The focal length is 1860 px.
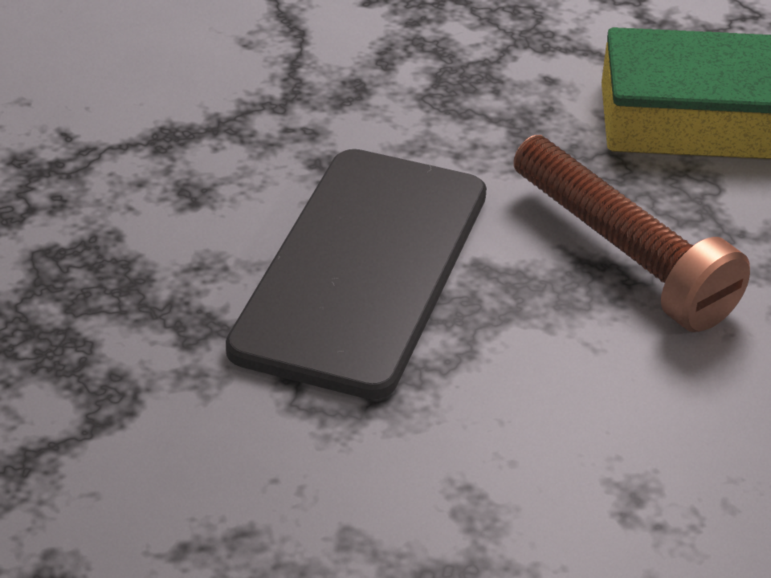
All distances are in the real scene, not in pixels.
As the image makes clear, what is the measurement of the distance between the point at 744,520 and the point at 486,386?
0.373 ft

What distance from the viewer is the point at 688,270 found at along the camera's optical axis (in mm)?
734

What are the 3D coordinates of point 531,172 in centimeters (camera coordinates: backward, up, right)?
(-80.2, 5.0, 6.3)

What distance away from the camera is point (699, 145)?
842mm

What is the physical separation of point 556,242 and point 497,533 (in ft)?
0.559

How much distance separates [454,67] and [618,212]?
0.159 meters

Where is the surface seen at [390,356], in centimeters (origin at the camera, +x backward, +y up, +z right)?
(-72.7, -2.6, 0.2)

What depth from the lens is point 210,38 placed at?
90.9 cm

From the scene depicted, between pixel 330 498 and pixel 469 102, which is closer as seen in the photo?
pixel 330 498

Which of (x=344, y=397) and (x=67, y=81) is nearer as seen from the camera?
(x=344, y=397)

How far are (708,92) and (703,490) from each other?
21.7 centimetres

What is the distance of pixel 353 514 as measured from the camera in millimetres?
675

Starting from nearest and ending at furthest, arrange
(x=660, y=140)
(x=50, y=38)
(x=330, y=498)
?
(x=330, y=498) → (x=660, y=140) → (x=50, y=38)

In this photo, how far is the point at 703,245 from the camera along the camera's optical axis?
0.739 m

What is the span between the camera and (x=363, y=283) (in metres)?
0.760

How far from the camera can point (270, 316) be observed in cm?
74.3

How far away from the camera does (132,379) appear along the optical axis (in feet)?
2.379
